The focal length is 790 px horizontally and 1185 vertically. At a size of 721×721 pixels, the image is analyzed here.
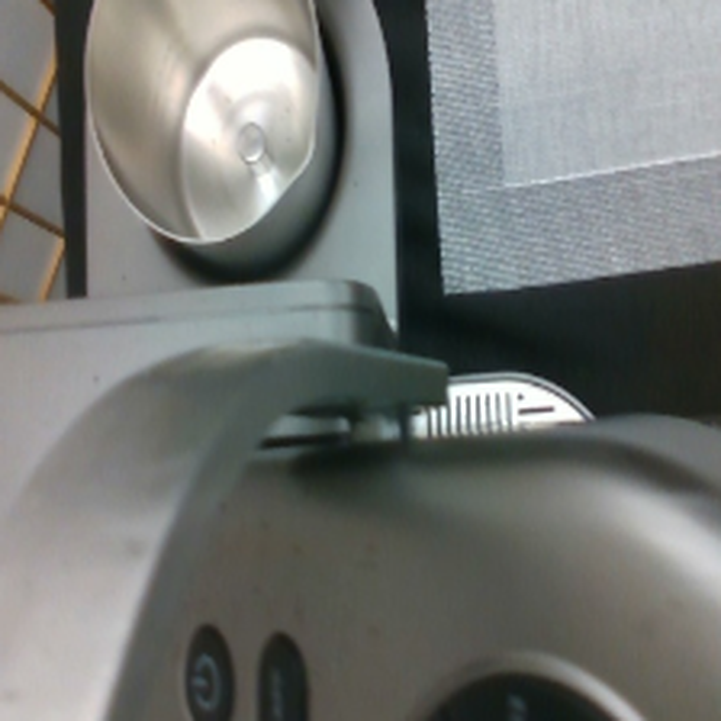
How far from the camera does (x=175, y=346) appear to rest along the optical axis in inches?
8.57

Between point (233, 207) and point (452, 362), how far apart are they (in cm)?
15.2

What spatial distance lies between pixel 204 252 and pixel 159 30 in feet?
0.232

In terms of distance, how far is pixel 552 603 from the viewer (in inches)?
6.01

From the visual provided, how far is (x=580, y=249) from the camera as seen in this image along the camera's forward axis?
0.474m

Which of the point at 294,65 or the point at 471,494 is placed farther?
the point at 294,65

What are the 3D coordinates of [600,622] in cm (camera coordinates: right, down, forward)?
(4.2, 3.2, 14.8)

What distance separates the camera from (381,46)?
351mm

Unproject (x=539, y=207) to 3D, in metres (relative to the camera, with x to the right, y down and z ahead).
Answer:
(0.101, -0.062, 0.478)

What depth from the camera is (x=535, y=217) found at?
1.566 feet

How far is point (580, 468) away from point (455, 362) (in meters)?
0.316

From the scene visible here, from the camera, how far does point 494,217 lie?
0.479 meters

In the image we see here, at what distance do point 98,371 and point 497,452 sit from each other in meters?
0.115

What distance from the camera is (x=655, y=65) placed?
477 millimetres

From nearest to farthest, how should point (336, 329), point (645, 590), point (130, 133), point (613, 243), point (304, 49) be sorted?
point (645, 590), point (336, 329), point (130, 133), point (304, 49), point (613, 243)

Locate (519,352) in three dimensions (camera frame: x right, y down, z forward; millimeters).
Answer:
(88, -4, 473)

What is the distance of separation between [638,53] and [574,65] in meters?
0.038

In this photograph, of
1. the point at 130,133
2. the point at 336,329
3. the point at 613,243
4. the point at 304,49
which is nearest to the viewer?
the point at 336,329

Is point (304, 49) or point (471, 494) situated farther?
point (304, 49)

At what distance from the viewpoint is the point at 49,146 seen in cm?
82.8

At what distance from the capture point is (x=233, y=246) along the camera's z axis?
0.318 m

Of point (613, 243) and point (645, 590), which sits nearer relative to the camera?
point (645, 590)

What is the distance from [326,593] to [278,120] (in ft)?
0.800
